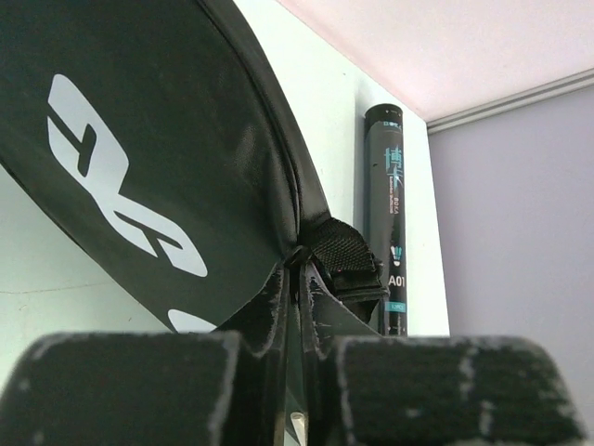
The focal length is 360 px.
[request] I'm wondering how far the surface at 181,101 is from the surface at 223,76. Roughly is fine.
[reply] 0.02 m
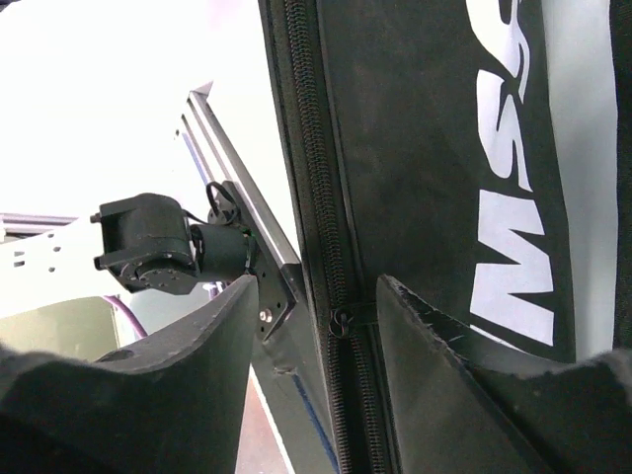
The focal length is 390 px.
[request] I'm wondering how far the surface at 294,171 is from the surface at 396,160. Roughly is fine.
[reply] 0.04 m
